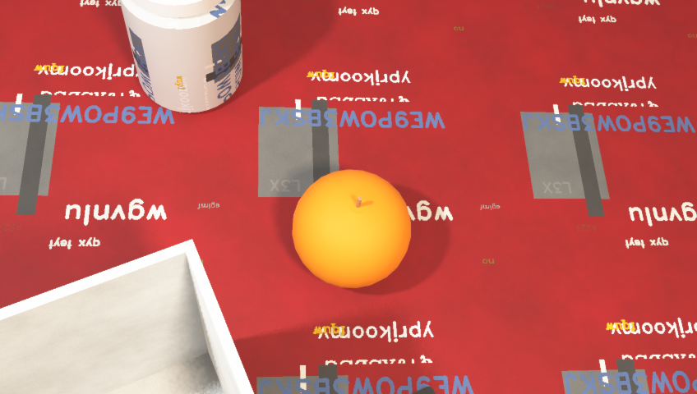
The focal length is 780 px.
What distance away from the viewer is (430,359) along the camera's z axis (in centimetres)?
48.7

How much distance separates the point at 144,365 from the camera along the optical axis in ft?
1.44

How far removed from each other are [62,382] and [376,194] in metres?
0.20

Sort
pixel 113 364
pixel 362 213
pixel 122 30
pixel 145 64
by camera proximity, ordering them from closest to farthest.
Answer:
pixel 113 364 < pixel 362 213 < pixel 145 64 < pixel 122 30

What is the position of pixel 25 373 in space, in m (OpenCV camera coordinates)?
(-0.151, 0.083, 0.365)

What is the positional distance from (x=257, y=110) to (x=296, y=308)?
0.15 metres

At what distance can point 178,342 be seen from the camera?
0.43 meters

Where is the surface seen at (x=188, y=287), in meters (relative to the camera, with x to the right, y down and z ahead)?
(-0.074, 0.042, 0.359)

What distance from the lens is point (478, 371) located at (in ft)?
1.60

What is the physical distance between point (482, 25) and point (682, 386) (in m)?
0.30

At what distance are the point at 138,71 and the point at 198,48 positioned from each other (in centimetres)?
7.1

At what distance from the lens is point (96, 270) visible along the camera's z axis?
19.24 inches

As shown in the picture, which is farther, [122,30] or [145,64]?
[122,30]

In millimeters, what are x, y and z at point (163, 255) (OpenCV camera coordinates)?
(-76, 24, 319)

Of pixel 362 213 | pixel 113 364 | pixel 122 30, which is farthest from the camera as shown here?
pixel 122 30

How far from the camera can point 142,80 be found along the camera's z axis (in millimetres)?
527

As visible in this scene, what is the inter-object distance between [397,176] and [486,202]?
0.06 meters

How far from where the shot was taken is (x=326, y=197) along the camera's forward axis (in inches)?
17.97

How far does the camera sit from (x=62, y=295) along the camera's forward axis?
30.8 cm

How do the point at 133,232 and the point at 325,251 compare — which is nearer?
the point at 325,251

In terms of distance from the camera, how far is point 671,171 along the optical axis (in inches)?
22.24

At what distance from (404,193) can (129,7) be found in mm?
214
